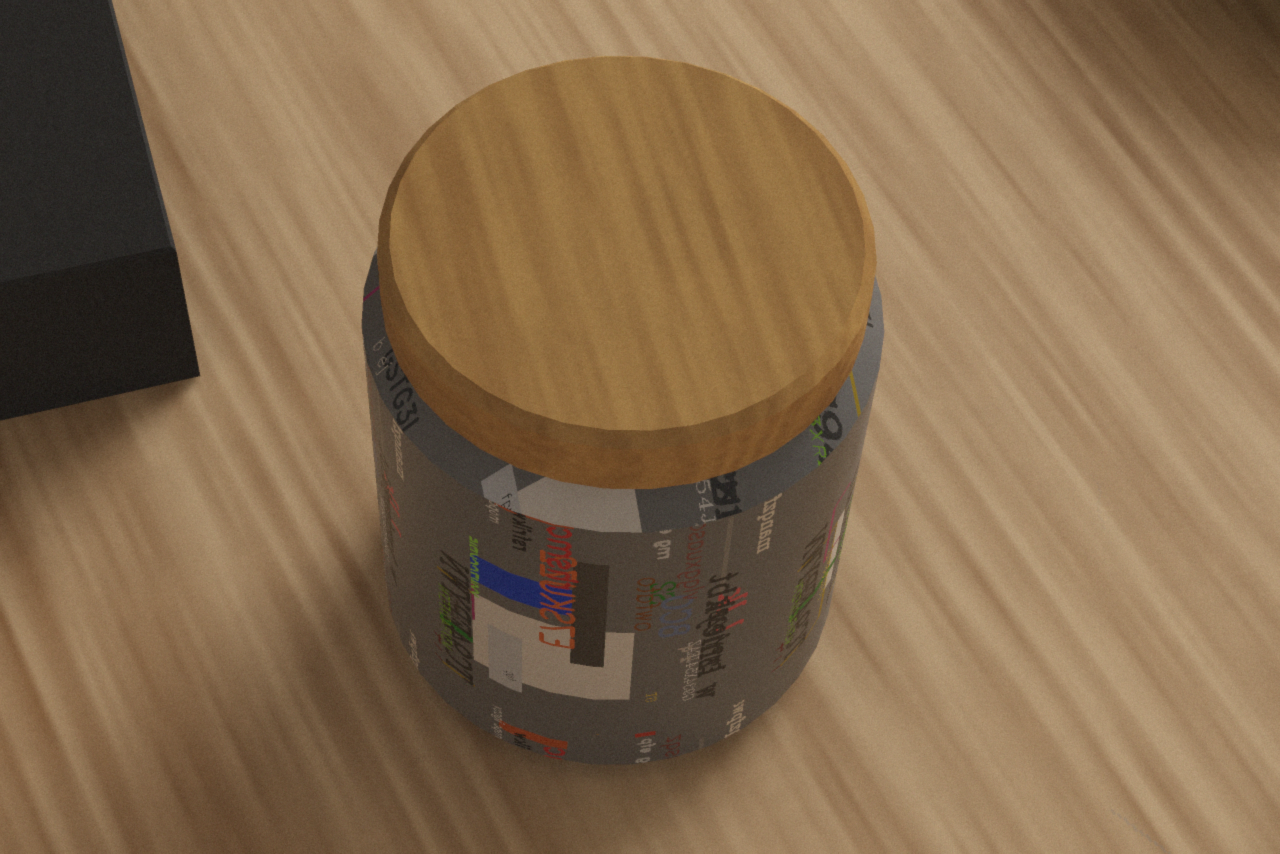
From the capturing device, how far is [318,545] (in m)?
0.47

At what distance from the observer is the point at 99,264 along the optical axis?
452mm

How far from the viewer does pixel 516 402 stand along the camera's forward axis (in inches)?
14.20

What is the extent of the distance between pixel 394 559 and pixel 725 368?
0.09m

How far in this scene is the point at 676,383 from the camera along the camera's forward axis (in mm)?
364

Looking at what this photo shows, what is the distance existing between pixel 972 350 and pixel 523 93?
143 millimetres

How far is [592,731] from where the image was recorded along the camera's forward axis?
16.84 inches

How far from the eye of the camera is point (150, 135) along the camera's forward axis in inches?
20.65

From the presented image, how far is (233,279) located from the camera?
0.50 metres

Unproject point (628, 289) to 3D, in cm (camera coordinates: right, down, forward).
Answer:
(-0.2, -2.1, 37.3)

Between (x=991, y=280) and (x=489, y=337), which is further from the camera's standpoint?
(x=991, y=280)

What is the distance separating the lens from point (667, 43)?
0.55 m

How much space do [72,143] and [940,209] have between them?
0.597 ft

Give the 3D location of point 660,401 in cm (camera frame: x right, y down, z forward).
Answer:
(0.3, -0.4, 36.2)

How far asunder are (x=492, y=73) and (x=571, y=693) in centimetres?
17.5

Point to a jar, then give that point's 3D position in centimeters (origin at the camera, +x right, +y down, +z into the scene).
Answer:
[618,402], at (-0.3, -0.4, 36.1)

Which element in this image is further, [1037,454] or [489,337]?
[1037,454]

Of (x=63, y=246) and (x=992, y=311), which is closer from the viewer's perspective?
(x=63, y=246)
